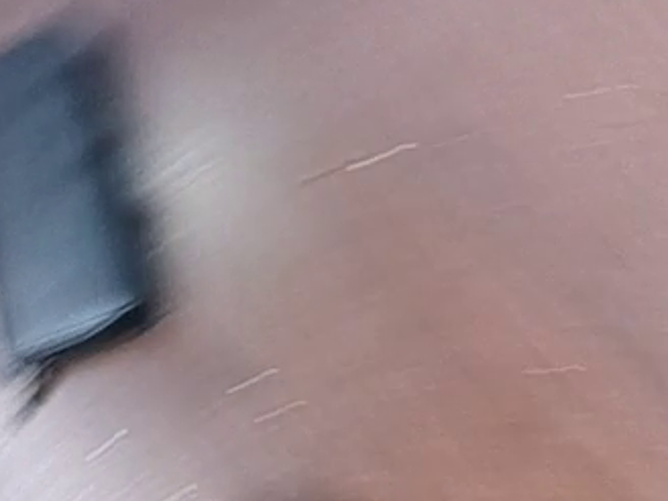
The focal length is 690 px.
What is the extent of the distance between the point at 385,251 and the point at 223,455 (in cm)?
14.2

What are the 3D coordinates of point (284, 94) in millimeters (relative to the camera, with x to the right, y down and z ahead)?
(-31, -97, 424)

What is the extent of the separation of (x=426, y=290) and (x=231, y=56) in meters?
0.200

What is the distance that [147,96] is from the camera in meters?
0.431

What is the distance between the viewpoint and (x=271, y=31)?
442mm

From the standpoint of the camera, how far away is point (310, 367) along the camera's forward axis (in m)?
0.363

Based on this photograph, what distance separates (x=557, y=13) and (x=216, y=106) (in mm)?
236

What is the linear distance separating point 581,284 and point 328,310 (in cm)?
14.1

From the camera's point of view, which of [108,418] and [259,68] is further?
[259,68]

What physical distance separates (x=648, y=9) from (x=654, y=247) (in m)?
0.183

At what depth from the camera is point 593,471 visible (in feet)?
1.091

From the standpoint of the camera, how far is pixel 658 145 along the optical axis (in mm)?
396

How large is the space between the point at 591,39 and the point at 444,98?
0.114 m

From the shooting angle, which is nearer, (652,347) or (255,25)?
(652,347)

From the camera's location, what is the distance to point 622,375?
1.145 ft

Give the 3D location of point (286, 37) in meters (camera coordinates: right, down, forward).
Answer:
(-0.032, -0.140, 0.440)

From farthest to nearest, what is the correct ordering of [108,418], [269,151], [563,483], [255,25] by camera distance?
[255,25], [269,151], [108,418], [563,483]

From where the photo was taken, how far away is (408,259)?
0.380m

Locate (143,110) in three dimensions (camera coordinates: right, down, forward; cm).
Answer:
(-12.3, -8.9, 42.8)

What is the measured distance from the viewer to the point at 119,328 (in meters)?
0.367

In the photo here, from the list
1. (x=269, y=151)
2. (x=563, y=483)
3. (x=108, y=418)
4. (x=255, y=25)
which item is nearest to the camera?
(x=563, y=483)

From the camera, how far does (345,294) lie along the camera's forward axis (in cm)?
37.6

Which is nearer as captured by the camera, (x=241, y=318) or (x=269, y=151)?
(x=241, y=318)
